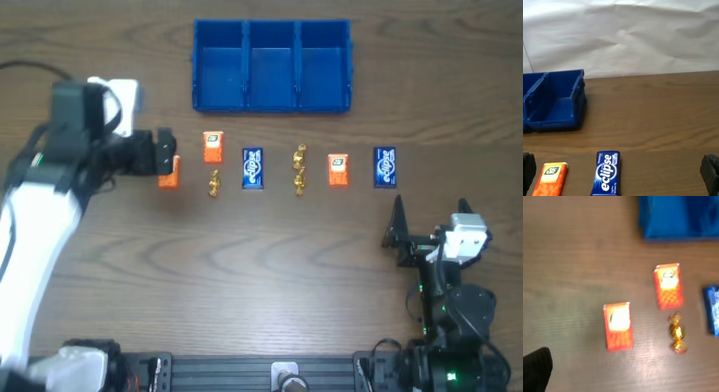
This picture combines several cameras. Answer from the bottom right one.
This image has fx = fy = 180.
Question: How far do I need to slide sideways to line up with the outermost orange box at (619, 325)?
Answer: 3 cm to the left

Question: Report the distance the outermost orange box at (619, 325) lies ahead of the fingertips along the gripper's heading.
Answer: About 13 cm

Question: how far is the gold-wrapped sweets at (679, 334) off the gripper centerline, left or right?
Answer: 6 cm to the right

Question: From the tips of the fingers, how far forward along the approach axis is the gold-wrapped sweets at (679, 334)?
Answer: About 15 cm

